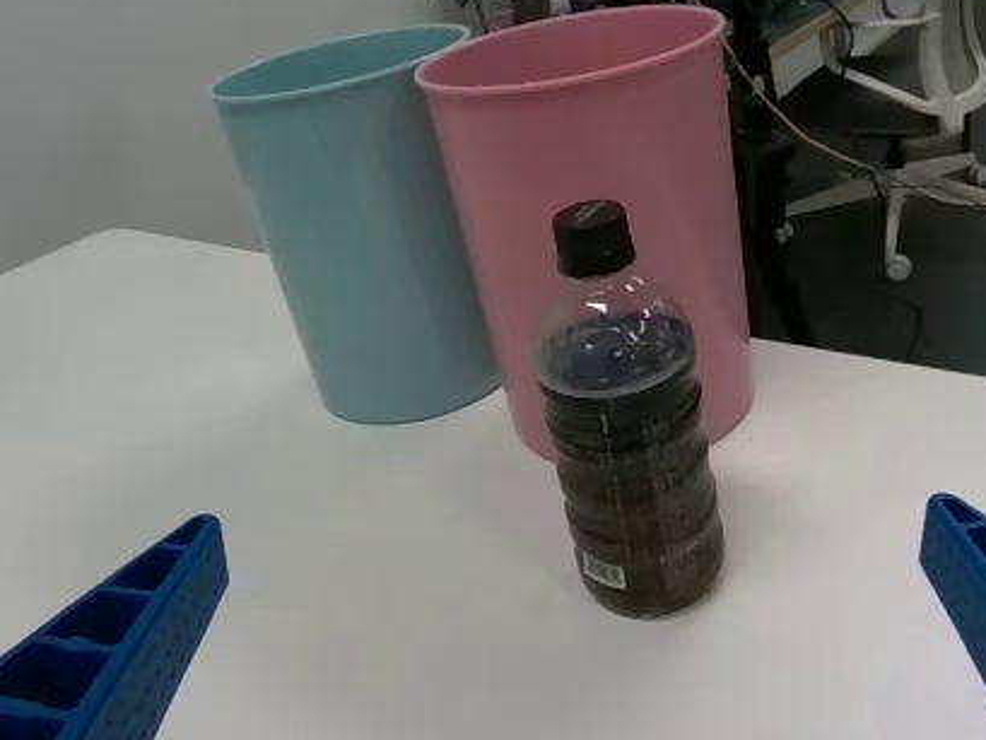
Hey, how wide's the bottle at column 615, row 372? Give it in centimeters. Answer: roughly 6.3 cm
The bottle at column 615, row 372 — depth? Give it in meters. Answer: 0.374 m from the camera.
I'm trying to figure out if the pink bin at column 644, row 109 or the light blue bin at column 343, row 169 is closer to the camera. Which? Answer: The pink bin is closer to the camera.
